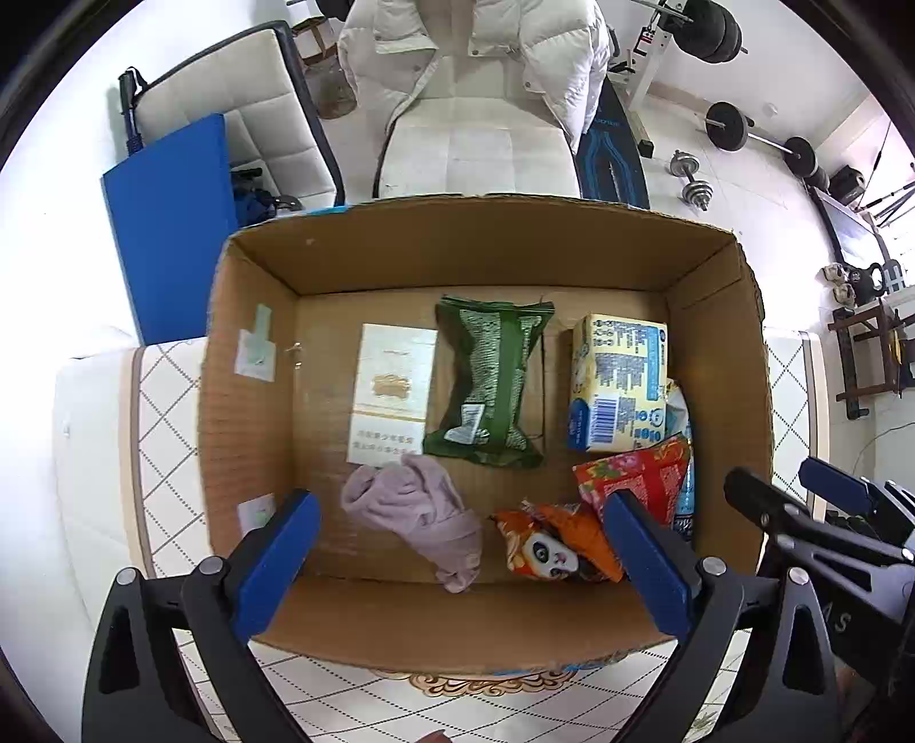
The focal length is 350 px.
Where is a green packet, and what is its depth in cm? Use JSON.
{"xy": [492, 378], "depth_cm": 21.3}
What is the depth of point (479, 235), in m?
0.196
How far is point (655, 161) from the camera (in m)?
1.076
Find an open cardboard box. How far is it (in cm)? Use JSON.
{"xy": [486, 246], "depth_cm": 20.9}
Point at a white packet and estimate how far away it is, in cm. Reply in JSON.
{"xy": [392, 395], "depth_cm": 24.1}
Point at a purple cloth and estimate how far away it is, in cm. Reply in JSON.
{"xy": [418, 509], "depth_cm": 19.4}
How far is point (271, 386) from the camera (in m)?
0.229
